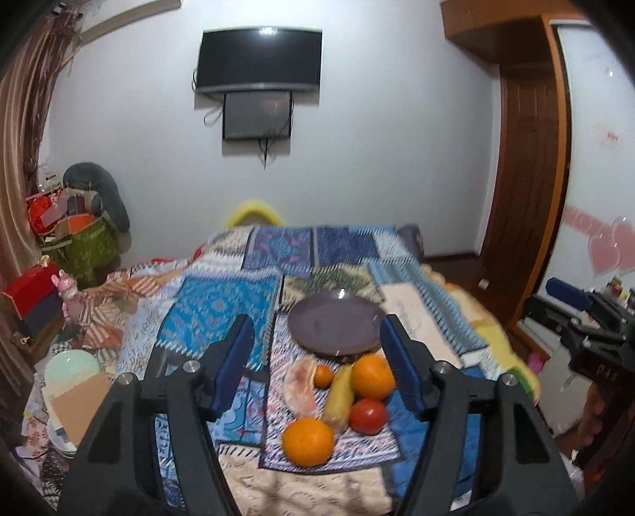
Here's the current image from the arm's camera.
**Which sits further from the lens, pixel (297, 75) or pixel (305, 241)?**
Pixel (297, 75).

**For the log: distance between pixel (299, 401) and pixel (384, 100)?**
1.711 metres.

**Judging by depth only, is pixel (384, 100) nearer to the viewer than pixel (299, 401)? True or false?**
False.

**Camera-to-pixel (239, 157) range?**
1.325 metres.

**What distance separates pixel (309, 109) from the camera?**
1.297 metres.

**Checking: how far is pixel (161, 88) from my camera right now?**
0.990 metres.

